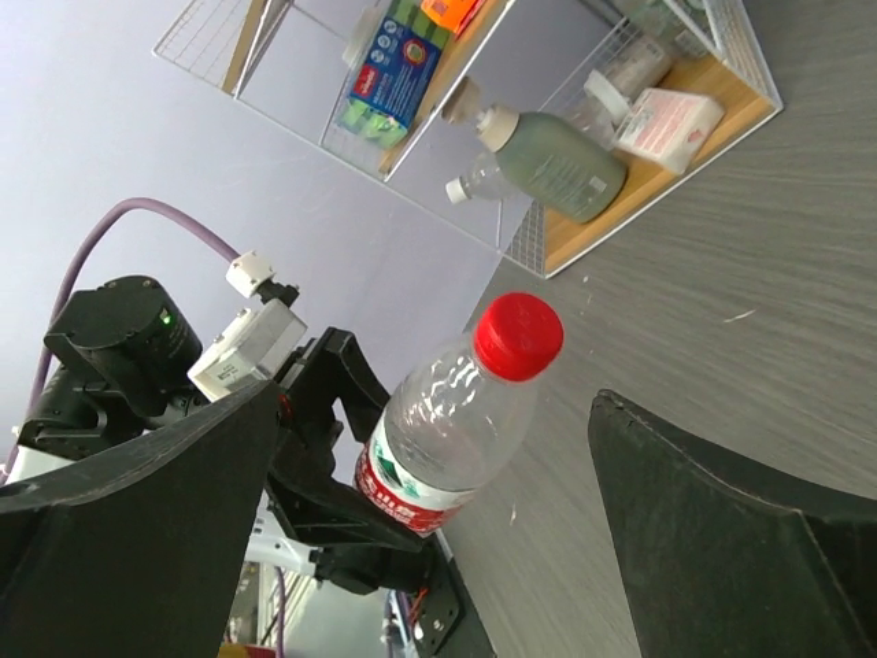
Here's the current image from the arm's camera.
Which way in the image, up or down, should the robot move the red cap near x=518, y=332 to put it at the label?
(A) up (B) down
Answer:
B
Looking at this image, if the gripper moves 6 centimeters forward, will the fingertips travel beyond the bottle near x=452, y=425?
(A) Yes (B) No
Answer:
A
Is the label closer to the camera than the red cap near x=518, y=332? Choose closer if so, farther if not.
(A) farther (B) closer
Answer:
A
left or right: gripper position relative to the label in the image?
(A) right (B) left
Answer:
A
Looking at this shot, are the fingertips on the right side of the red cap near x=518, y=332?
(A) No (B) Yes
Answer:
A
